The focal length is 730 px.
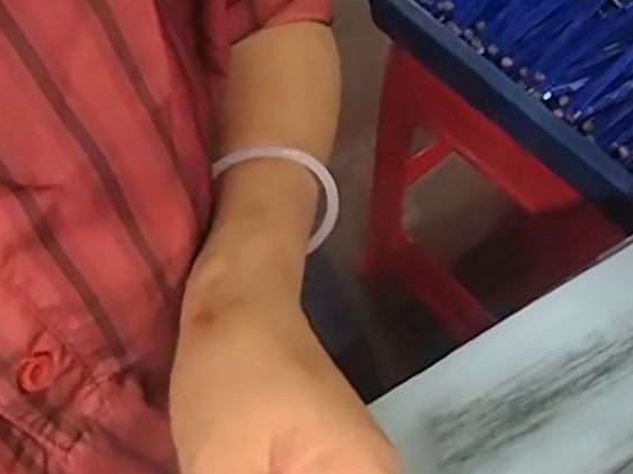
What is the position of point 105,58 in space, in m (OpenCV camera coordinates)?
(-0.058, -0.050, 0.217)

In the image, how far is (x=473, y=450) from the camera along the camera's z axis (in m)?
0.302

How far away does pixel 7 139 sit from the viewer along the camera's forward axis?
8.12 inches

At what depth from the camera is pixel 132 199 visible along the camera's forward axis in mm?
242

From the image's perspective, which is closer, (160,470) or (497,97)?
(160,470)

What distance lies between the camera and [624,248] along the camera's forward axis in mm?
334

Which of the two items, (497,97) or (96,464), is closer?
(96,464)

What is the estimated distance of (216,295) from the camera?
0.247 m

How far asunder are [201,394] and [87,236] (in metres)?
0.062

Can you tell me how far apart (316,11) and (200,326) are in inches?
7.69

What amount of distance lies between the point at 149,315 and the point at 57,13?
106mm

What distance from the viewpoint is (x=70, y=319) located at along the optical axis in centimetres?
24.7

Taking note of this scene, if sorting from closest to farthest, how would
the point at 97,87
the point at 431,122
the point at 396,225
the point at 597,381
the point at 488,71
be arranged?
the point at 97,87 → the point at 597,381 → the point at 488,71 → the point at 431,122 → the point at 396,225

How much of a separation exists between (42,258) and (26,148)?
39mm

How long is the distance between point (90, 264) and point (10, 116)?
58 mm

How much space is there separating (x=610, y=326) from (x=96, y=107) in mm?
232

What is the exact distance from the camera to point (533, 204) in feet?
2.064

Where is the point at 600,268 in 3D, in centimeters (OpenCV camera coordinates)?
(13.4, 1.5, 32.8)

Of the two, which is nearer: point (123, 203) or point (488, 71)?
point (123, 203)

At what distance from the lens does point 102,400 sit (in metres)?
0.281

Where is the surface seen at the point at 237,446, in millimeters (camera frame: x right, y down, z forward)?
(-22, 61, 215)

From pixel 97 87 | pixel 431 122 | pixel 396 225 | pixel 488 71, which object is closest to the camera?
pixel 97 87

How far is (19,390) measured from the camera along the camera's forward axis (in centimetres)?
24.1
